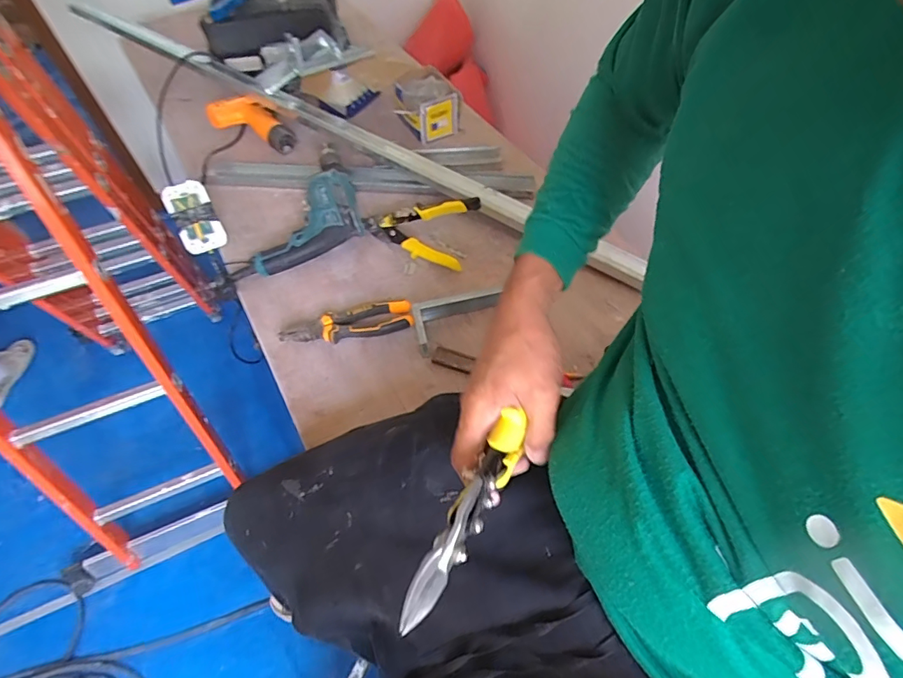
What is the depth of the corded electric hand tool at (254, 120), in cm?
97.5
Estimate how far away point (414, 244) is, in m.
0.774
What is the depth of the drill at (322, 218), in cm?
82.5
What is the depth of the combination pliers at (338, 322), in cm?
71.0
